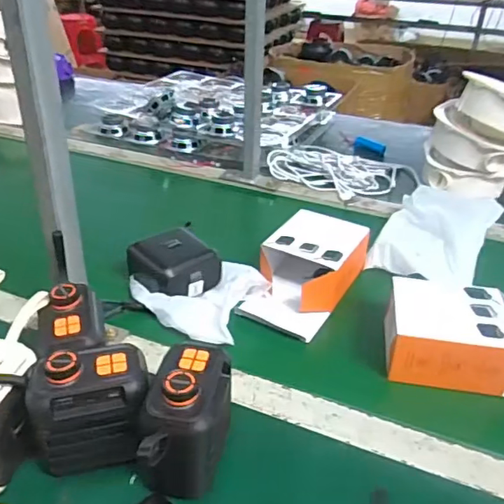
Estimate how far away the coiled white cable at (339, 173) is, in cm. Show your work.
Opposite edges: (267, 156), (394, 188)
True size ≈ 23.5 cm
Size in the image = √((394 − 267)² + (188 − 156)²) = 131 px
Focal length ≈ 510 px
Depth = focal length × true size ÷ size in the image = 510 × 23.5 ÷ 131 = 91.5 cm
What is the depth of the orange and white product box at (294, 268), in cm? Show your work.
Opposite edges: (329, 215), (281, 331)
True size ≈ 15.3 cm
Size in the image = √((329 − 281)² + (331 − 215)²) = 126 px
Depth = focal length × true size ÷ size in the image = 510 × 15.3 ÷ 126 = 61.9 cm
